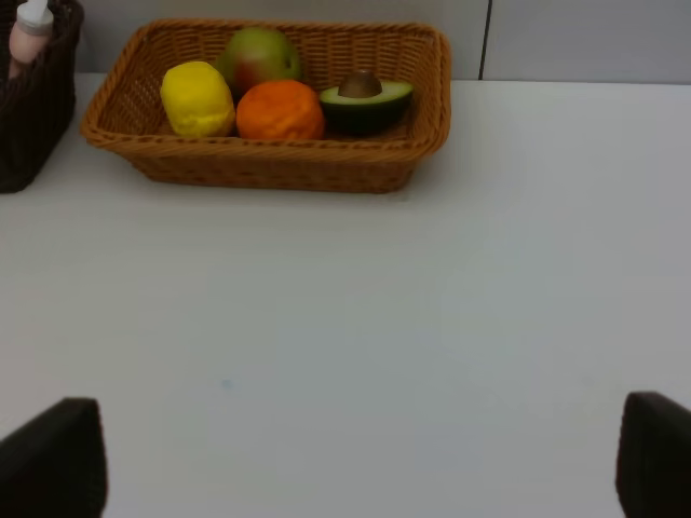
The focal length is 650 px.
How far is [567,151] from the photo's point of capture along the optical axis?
0.592m

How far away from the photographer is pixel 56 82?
572mm

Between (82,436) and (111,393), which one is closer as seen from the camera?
(82,436)

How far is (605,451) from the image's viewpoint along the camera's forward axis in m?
0.396

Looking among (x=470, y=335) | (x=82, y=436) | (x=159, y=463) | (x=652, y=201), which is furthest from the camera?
(x=652, y=201)

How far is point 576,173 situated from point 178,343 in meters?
0.363

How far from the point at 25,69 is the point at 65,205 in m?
0.114

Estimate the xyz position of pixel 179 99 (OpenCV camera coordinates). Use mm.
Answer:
(-138, -138, 548)

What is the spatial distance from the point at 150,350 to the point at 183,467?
0.314ft

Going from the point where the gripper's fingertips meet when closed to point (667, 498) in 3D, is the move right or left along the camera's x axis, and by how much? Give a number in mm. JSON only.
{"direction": "right", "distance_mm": 47}

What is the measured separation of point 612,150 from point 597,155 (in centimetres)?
1.6

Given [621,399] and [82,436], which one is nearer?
[82,436]

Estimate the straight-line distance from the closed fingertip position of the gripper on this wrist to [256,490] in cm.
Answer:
29.4

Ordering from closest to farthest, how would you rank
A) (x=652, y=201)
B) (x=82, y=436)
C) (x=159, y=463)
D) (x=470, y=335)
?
(x=82, y=436)
(x=159, y=463)
(x=470, y=335)
(x=652, y=201)

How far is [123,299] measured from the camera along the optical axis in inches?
19.43

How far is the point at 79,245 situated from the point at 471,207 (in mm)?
325

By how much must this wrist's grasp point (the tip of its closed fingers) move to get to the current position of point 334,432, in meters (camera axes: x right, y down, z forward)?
(-0.011, 0.075, 0.292)

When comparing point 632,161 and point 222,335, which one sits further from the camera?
point 632,161

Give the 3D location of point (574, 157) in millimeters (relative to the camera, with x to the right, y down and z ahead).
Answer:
(206, -96, 586)

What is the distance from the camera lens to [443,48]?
23.15 inches

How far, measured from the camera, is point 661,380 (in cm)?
42.8

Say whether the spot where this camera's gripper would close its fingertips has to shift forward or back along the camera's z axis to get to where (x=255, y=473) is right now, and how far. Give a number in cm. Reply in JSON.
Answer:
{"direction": "forward", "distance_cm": 27.6}

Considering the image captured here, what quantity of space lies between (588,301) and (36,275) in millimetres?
420

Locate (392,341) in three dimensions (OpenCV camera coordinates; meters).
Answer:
(0.034, 0.054, 0.458)

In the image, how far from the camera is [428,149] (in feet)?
1.621

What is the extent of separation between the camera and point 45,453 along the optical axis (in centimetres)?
9.6

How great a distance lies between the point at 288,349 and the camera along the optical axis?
1.497ft
